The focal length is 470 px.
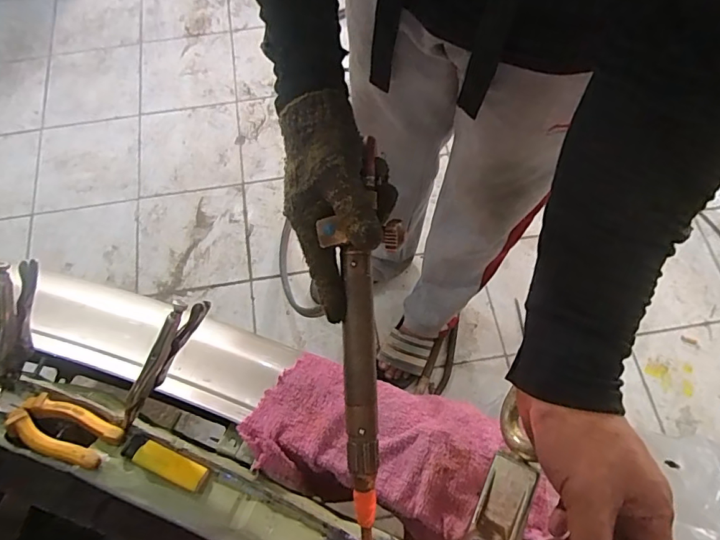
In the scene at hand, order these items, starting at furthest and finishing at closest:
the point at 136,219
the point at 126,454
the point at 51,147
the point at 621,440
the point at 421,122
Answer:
the point at 51,147
the point at 136,219
the point at 421,122
the point at 126,454
the point at 621,440

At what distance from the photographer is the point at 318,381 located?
0.52 meters

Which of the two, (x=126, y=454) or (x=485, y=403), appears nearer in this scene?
(x=126, y=454)

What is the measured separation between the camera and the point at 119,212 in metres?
1.42

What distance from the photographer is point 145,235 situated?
4.511ft

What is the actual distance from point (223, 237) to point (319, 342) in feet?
1.39

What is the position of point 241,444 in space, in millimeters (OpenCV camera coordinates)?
(-120, 177, 471)

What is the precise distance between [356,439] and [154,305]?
327mm

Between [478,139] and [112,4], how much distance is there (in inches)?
71.01

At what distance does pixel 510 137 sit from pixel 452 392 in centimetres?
72.7

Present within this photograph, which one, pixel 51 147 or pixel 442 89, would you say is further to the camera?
pixel 51 147

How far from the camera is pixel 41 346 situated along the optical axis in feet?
1.61

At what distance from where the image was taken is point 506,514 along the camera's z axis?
14.51 inches

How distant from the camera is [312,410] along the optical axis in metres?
0.50

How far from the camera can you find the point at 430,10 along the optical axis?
0.51 meters

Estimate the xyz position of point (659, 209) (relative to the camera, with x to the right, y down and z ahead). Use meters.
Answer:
(0.184, -0.037, 0.295)

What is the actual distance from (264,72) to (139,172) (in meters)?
0.52

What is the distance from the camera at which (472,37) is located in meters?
0.50

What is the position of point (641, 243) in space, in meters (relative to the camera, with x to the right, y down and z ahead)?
(0.174, -0.016, 0.297)

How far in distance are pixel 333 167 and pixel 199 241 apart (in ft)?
3.58

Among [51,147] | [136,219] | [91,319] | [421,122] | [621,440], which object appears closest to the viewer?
[621,440]

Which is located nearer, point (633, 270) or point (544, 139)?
point (633, 270)

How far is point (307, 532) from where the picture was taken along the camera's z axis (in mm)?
417
